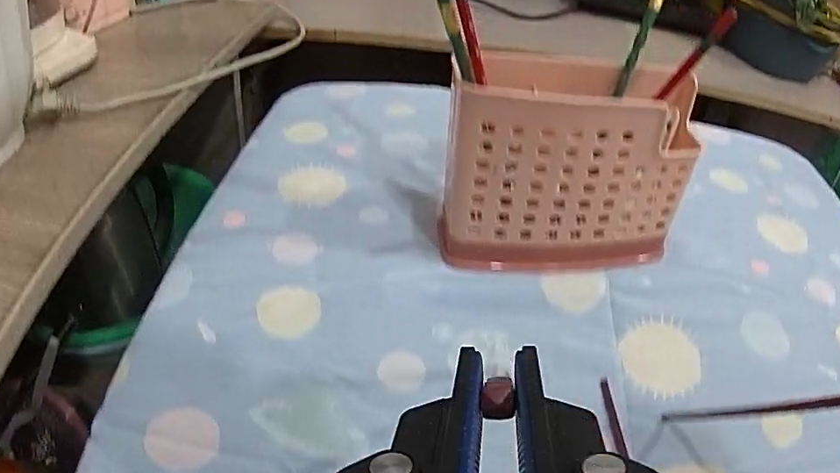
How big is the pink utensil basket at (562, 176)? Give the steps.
True size ~ 16.0 cm
Edges: (562, 270), (581, 59)
Size in pixels = sqrt((581 - 562)**2 + (270 - 59)**2) = 212 px
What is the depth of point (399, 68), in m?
0.710
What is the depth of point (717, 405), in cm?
32.7
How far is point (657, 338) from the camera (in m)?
0.367
